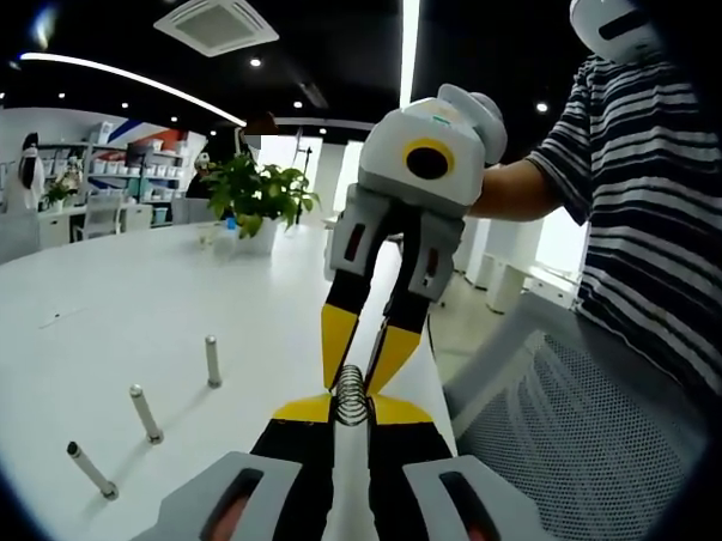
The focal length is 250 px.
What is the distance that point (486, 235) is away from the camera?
4.526m

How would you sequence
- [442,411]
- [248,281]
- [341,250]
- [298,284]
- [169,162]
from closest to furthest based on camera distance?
[341,250], [442,411], [248,281], [298,284], [169,162]

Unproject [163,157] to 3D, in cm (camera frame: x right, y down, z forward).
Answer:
(-402.6, -236.5, 361.9)

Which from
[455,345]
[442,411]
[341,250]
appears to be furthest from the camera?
[455,345]

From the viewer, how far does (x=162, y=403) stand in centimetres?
16.0

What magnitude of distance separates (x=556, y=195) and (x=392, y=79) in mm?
3867

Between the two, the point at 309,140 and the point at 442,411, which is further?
the point at 309,140

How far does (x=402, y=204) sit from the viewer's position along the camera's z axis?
165mm

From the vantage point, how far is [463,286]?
15.259ft

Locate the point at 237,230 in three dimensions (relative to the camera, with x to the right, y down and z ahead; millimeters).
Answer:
(-389, -129, 727)

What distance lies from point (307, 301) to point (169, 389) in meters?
0.333

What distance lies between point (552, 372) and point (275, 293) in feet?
1.621

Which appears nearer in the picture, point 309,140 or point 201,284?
point 201,284

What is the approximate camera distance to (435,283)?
5.97 inches

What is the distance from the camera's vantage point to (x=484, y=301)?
3.927 m

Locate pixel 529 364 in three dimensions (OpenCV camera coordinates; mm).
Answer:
(202, 110, 237)

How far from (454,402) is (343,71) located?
13.521 ft

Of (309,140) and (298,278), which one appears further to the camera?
(309,140)

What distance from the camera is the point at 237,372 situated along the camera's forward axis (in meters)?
0.246

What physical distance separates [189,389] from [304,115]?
5.544 meters

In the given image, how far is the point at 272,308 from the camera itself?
17.06 inches

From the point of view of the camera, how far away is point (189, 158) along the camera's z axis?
4420 mm

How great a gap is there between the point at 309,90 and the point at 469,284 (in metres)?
4.785
